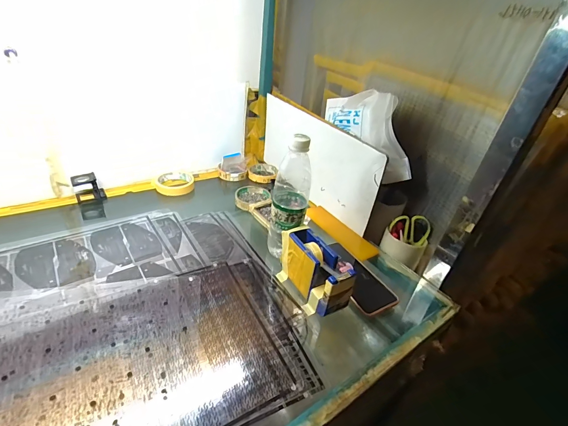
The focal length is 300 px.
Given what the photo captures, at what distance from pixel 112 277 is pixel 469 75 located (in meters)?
0.69

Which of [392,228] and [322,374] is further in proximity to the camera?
[392,228]

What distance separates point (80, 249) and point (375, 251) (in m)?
0.56

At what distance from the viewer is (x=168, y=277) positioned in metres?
0.48

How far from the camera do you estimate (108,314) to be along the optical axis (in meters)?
0.41

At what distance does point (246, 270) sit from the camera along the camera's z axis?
0.52m

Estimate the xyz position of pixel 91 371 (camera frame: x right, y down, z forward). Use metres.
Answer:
(-0.225, 0.185, 0.345)

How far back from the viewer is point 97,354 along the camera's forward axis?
363 millimetres

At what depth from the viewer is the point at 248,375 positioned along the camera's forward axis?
36.1 cm

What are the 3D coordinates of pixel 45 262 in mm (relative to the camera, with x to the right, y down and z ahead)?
(-392, 81, 484)

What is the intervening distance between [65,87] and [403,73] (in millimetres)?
819

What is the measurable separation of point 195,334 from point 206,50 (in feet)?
2.52

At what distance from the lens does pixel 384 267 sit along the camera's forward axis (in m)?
0.61

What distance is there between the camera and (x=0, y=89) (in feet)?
2.19

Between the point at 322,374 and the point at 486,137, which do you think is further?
the point at 322,374

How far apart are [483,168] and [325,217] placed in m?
0.34

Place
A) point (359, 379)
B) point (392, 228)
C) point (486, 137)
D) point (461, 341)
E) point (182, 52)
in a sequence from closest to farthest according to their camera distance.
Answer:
1. point (359, 379)
2. point (486, 137)
3. point (392, 228)
4. point (182, 52)
5. point (461, 341)

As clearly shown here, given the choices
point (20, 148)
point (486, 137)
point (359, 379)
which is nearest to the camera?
point (359, 379)

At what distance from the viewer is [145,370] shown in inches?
13.88

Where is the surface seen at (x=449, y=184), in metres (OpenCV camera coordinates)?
(0.315, -0.055, 0.562)

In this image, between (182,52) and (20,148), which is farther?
(182,52)

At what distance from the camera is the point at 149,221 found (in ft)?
1.99

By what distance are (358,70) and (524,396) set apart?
4.024 ft
